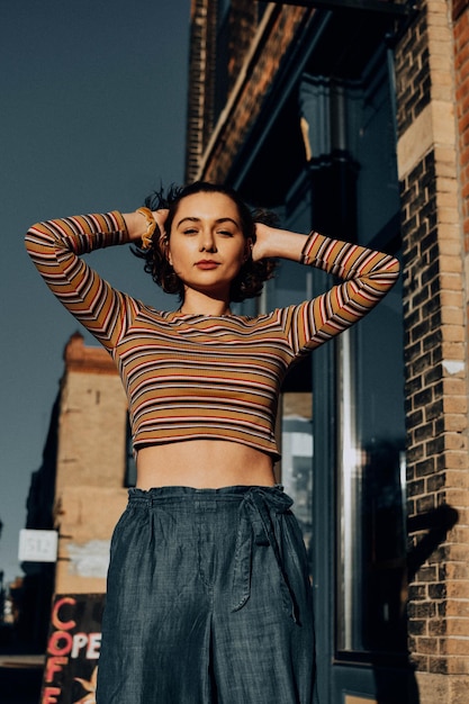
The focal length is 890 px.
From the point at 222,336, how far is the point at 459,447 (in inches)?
93.8

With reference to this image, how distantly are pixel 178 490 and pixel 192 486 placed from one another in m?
0.04

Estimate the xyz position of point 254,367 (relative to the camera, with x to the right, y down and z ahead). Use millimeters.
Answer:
(53, 40, 2311)

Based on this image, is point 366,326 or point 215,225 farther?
point 366,326

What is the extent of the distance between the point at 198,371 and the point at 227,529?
42 cm

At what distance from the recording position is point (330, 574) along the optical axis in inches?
249

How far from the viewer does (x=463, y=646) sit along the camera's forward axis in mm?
4188

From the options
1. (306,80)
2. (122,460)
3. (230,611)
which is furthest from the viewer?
(122,460)

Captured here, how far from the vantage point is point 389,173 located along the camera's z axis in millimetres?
6211

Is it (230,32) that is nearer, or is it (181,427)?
(181,427)

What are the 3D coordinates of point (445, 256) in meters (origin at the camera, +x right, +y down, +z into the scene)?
(1.12, -0.50, 4.70)

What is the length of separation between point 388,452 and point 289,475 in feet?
9.99

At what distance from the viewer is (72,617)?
19.2ft

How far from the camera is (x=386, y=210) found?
6242 mm

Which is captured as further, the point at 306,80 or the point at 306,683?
the point at 306,80

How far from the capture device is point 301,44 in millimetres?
7168

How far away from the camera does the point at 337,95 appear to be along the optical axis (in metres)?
7.27

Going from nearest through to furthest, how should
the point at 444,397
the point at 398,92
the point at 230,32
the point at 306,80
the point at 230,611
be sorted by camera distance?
the point at 230,611, the point at 444,397, the point at 398,92, the point at 306,80, the point at 230,32

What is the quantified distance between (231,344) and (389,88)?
463 centimetres

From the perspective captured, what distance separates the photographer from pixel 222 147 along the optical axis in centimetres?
978

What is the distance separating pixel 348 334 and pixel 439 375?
2.09 metres

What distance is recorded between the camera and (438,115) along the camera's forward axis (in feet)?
16.3

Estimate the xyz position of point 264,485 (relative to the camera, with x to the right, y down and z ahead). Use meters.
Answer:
(0.08, 0.33, 2.22)
